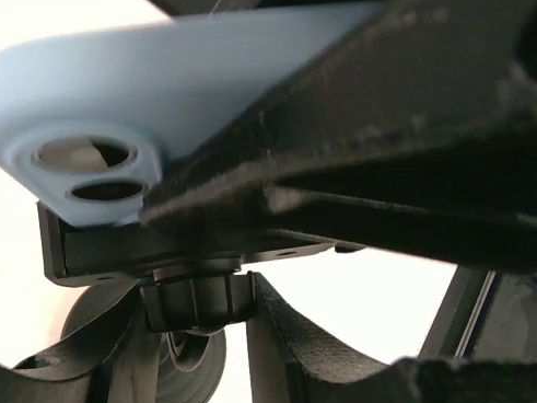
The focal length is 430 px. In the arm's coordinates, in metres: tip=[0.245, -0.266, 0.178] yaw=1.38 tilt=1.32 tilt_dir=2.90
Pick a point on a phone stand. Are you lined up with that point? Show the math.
Phone stand: pixel (196, 296)
Spot straight below the gripper: (203, 280)
Gap right in the picture ≈ -0.007 m
Gap up in the picture ≈ -0.015 m
Picture right, in the arm's axes = (cos(yaw), sin(yaw)) = (cos(1.38), sin(1.38)) = (0.190, 0.982)
Picture up, in the arm's axes = (-sin(yaw), cos(yaw)) = (-0.982, 0.190)
Move = gap right × picture right + gap up × picture up = -0.007 × (0.190, 0.982) + (-0.015) × (-0.982, 0.190) = (0.013, -0.010) m
Target = tip + move = (0.245, -0.266) + (0.013, -0.010) = (0.258, -0.276) m
Distance to move = √(0.013² + (-0.010)²) = 0.016 m
Lined up (within 0.02 m)? 0.016 < 0.02, so yes
